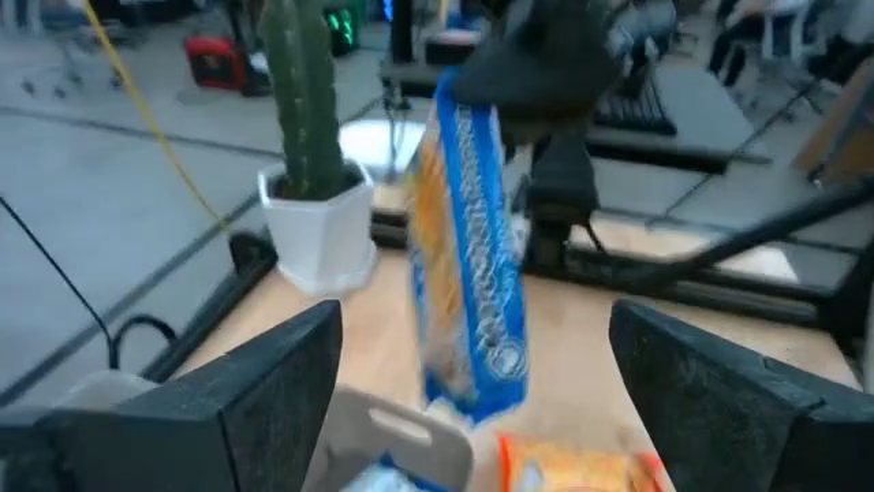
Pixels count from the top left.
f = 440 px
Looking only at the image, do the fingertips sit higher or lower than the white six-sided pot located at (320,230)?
lower
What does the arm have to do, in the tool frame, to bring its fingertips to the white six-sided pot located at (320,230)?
5.9 inches to the left, 3.7 inches down, 15.2 inches forward
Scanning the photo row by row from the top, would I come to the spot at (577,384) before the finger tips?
no
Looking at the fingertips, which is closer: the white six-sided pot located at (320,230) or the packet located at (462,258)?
the packet
